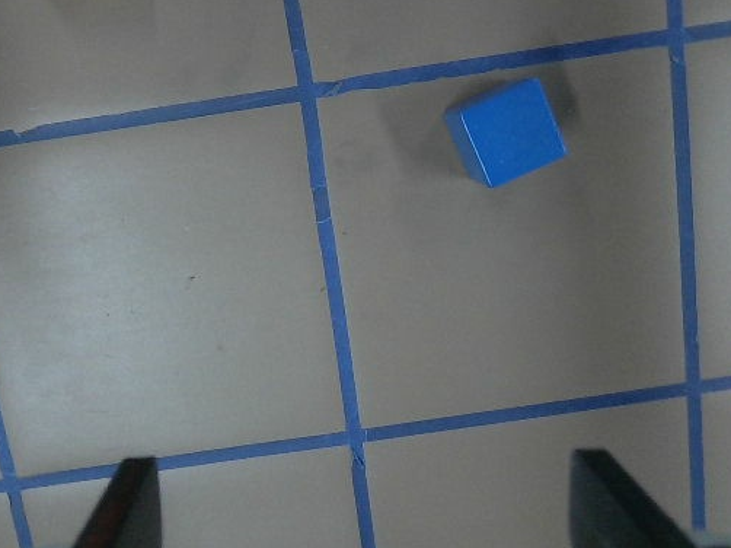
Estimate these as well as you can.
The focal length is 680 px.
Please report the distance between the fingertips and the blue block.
27.4 cm.

